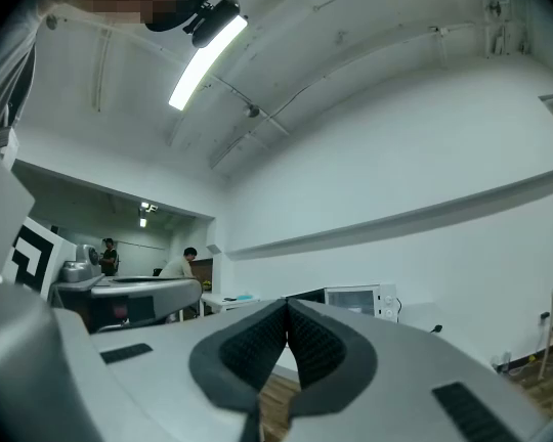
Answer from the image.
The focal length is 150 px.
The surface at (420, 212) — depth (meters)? 0.911m
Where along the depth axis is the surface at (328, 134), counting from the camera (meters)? 1.552m
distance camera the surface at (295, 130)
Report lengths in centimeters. 195.6cm
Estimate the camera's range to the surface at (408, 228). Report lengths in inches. 38.8in
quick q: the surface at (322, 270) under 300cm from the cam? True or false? true
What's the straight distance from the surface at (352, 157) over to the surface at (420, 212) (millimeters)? 765mm
